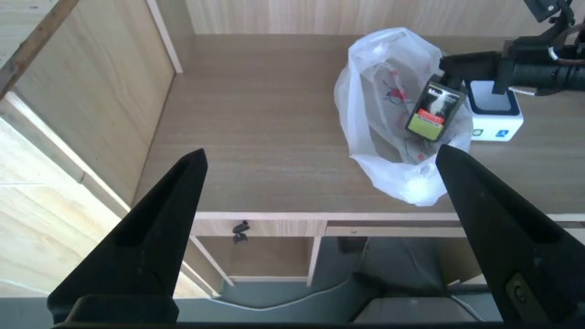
deeper object, the spot at (410, 269) vs the bag at (402, 110) - The spot at (410, 269)
Distance (the bag at (402, 110), the spot at (551, 132)) - 11.2 inches
the spot at (65, 177) depth from viewpoint - 13.9 inches
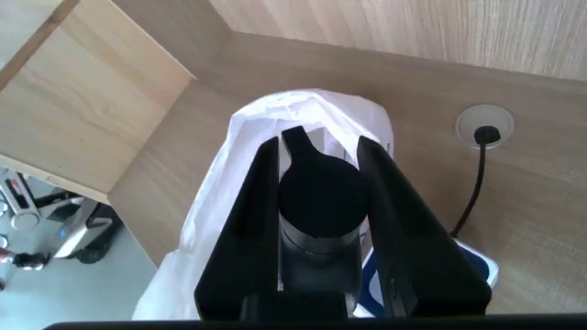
deeper object, the container at (320, 211) vs the white bag at (229, 192) - The white bag
Distance (the round port at (485, 127), the spot at (51, 266)) - 88.4 inches
the round port at (485, 127) depth from viewpoint - 13.0 inches
